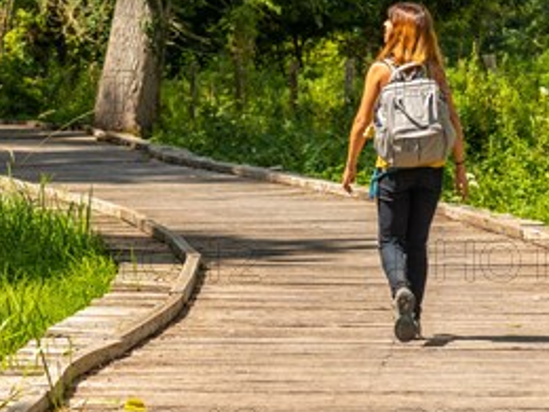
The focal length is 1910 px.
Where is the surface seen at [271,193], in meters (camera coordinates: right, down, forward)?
(-0.03, -0.13, 19.86)

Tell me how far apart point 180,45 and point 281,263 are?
2065 cm

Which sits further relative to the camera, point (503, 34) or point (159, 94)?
point (503, 34)

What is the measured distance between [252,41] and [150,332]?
977 inches

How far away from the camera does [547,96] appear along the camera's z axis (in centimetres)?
2341

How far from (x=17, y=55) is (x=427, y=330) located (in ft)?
98.1

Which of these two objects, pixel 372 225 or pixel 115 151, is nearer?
pixel 372 225

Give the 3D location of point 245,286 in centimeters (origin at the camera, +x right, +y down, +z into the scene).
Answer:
(-18, 51, 1225)

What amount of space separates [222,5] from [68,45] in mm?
4127

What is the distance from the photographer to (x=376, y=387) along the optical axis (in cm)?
858

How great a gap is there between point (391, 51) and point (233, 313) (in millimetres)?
1939

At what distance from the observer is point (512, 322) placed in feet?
35.5

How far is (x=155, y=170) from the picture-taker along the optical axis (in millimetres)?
23110

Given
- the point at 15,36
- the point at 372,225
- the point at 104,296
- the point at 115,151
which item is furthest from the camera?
the point at 15,36

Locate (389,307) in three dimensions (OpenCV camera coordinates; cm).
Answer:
(68, 60, 1144)

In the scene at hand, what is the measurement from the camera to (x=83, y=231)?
44.5ft

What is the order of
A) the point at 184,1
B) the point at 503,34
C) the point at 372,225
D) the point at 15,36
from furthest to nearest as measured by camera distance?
the point at 503,34
the point at 15,36
the point at 184,1
the point at 372,225

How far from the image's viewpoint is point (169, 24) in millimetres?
28796

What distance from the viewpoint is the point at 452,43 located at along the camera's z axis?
50.1 m

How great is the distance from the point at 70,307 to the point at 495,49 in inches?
1938

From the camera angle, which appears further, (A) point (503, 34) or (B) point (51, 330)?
(A) point (503, 34)

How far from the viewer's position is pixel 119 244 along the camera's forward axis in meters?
14.5

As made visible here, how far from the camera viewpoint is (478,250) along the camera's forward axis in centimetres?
1436
